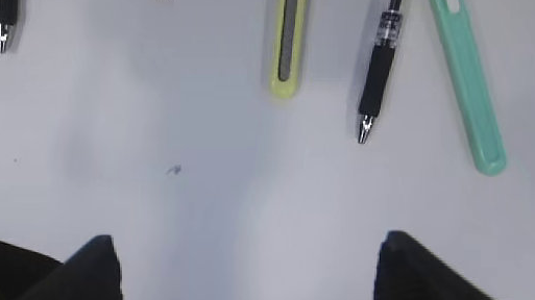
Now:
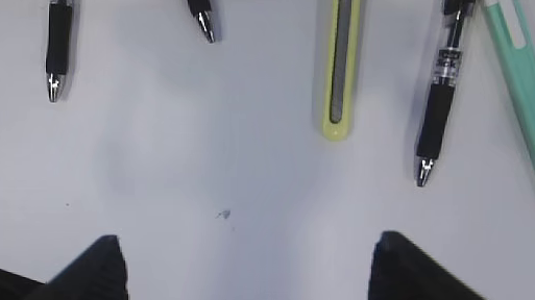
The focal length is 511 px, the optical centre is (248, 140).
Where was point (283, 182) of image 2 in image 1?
[232, 138]
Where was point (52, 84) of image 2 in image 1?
[1, 37]
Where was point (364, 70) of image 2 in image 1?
[312, 30]
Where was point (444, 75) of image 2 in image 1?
[386, 36]
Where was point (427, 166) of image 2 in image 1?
[367, 125]
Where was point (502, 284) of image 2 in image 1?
[432, 235]
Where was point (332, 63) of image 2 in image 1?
[281, 21]
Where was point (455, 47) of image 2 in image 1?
[396, 10]
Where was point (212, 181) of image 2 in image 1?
[163, 136]
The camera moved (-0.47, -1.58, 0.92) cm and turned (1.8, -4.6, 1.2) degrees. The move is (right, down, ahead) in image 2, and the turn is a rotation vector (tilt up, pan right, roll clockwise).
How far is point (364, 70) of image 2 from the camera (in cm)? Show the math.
In image 1: (312, 30)
Lens distortion: small
Without the rotation = (312, 30) rotated by (-1.8, 4.6, -1.2) degrees = (351, 44)
Disparity in y = 44 - 70 = -26 px
Pixels from centre = 44 - 140 = -96 px
Depth = (focal length · move down - pixels from centre · move ahead) / disparity = (511 · (-1.58) - (-96) · 0.92) / (-26) = (-807.38 - (-88.32)) / (-26) = -719.06 / (-26) = 27.7 cm
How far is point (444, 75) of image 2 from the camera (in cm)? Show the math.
In image 1: (386, 36)
Lens distortion: small
Without the rotation = (386, 36) rotated by (-1.8, 4.6, -1.2) degrees = (428, 47)
Disparity in y = 47 - 75 = -28 px
Pixels from centre = 47 - 140 = -93 px
Depth = (focal length · move down - pixels from centre · move ahead) / disparity = (511 · (-1.58) - (-93) · 0.92) / (-28) = (-807.38 - (-85.56)) / (-28) = -721.82 / (-28) = 25.8 cm
